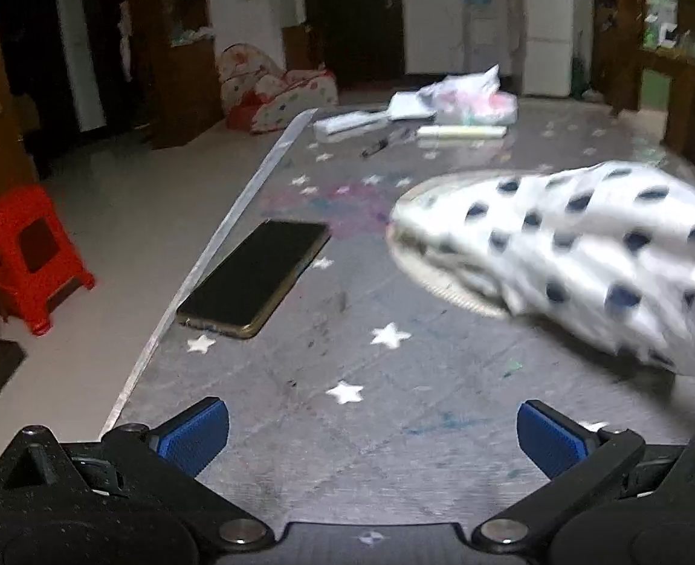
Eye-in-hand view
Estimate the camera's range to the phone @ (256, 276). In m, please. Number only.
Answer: 0.376
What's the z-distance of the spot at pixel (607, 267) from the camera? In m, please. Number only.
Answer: 0.237
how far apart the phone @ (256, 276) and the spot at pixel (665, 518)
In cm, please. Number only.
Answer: 35.2
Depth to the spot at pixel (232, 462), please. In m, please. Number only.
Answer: 0.233
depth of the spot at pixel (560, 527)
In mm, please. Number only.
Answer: 58
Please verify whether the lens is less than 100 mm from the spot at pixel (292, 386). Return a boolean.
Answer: false
